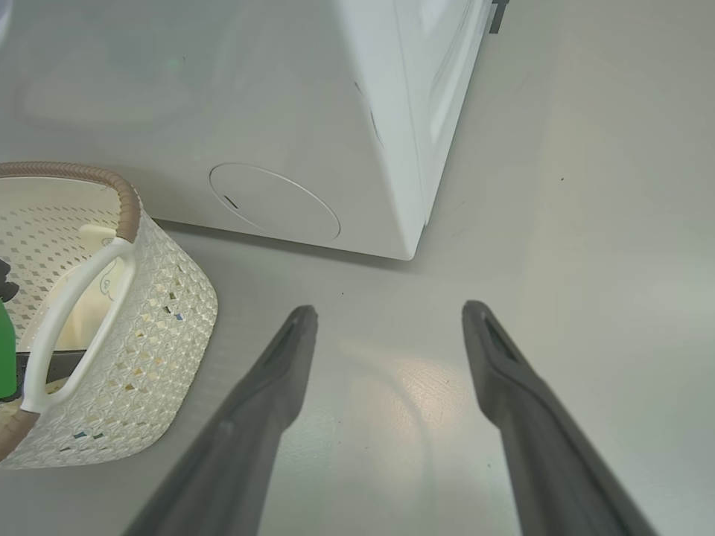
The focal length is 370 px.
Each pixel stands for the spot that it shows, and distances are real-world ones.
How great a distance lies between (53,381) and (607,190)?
43.4 centimetres

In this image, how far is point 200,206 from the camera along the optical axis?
0.336 meters

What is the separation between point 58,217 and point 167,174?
6.42 inches

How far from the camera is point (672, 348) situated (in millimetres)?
236

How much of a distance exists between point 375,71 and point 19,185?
13.95 inches

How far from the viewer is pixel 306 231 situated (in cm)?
30.7

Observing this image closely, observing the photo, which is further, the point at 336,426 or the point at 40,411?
the point at 336,426

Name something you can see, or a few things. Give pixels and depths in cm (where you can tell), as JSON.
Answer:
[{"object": "white side handle", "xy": [75, 312]}, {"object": "washing machine", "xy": [376, 112], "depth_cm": 17.0}]

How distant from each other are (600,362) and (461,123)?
27.3 cm

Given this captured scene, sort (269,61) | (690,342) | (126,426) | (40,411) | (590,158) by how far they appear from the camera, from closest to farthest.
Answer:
(269,61), (40,411), (690,342), (126,426), (590,158)

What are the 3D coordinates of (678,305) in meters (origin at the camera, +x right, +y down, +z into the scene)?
(0.240, 0.028, 0.247)

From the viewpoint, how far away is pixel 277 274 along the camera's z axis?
36.1cm

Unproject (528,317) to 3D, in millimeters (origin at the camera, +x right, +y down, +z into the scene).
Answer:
(134, 39, 275)

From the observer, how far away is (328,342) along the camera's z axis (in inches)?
12.37

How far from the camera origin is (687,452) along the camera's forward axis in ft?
0.682

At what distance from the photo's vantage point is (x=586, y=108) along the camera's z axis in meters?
0.352

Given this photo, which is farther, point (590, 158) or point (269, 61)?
point (590, 158)

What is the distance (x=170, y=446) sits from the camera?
31.7 centimetres
